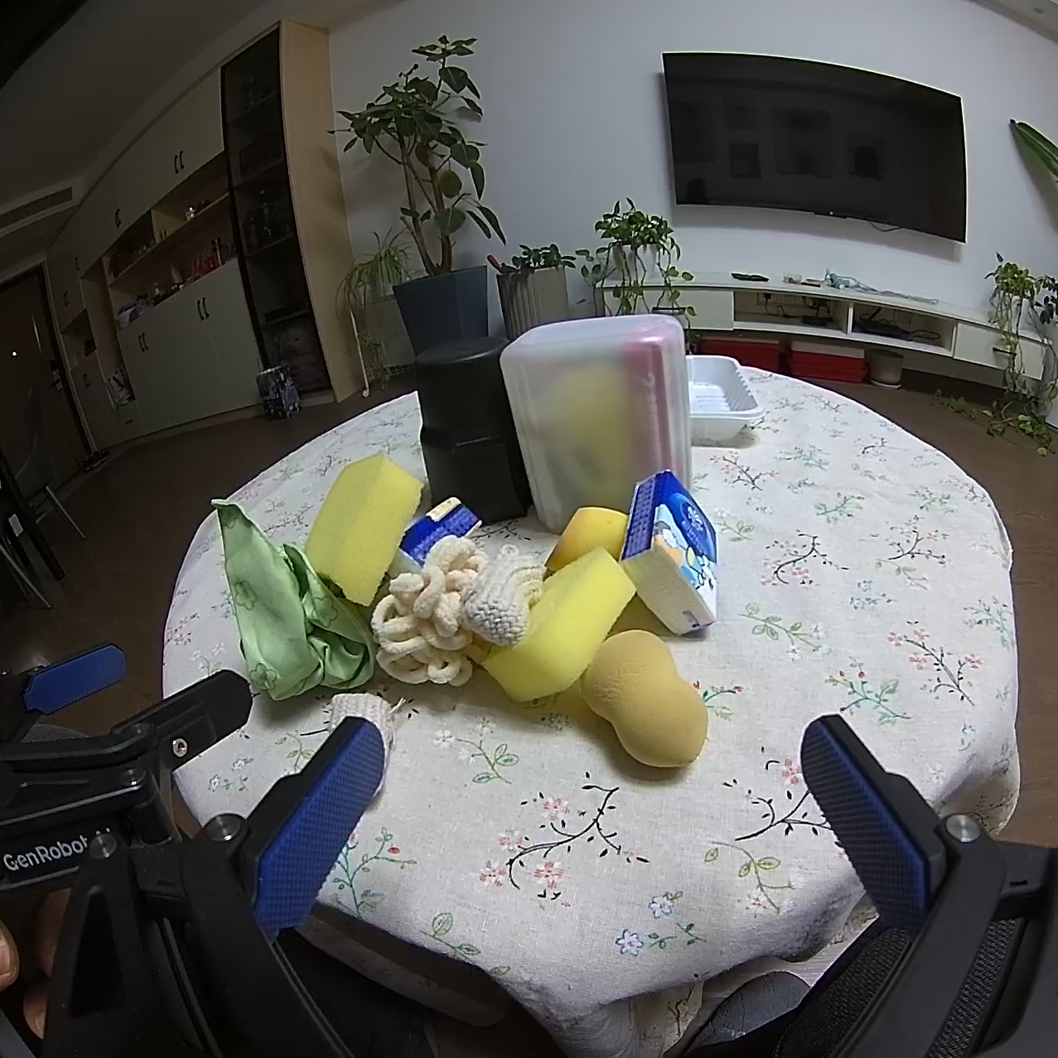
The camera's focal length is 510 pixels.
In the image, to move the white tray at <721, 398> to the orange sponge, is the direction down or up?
down
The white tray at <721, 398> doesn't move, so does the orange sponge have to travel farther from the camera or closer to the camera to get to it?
farther
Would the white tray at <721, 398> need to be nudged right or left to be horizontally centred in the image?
left
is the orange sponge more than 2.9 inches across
no
